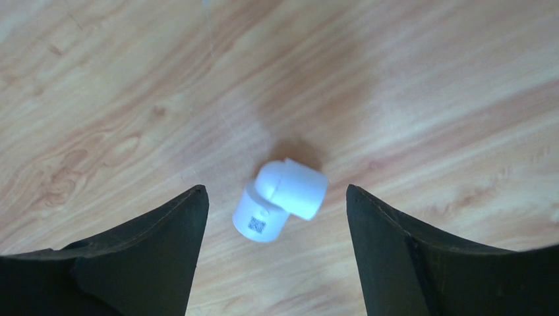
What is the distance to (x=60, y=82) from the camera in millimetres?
209

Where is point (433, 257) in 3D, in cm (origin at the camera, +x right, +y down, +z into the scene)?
(3.6, 2.3, 6.4)

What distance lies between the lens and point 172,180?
22.9 cm

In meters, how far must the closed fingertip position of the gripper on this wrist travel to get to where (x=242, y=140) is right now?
0.067

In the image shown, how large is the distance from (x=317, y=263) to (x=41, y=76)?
0.858 feet

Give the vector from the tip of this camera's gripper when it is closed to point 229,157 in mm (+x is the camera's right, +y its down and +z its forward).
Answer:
(-29, -17, 64)

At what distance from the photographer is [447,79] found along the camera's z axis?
17.0 cm

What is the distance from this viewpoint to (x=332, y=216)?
0.724ft

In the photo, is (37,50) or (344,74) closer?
(344,74)

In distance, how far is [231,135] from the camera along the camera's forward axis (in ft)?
0.675

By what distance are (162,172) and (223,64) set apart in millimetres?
102

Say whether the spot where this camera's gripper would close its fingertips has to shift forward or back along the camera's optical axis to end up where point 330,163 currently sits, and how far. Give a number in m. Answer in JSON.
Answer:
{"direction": "forward", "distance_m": 0.054}

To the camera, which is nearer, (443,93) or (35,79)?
(443,93)

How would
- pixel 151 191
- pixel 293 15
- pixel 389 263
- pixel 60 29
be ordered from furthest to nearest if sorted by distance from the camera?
pixel 151 191
pixel 60 29
pixel 293 15
pixel 389 263

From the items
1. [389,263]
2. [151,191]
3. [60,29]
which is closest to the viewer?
[389,263]

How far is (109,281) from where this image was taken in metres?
0.064

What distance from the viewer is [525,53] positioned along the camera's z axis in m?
0.159

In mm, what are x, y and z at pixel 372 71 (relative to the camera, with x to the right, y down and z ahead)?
(59, -53, 175)

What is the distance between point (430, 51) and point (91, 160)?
26.2 cm

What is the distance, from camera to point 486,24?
15.6 cm

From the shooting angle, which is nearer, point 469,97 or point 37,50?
point 469,97

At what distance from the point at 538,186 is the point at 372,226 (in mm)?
162

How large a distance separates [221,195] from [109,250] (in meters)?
0.162

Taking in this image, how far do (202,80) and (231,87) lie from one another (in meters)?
0.021

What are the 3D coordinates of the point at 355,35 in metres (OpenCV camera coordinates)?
(0.047, -0.072, 0.168)

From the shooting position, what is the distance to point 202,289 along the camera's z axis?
0.276 m

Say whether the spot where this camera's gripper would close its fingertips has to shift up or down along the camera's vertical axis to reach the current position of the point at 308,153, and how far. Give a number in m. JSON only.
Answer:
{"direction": "up", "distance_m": 0.020}
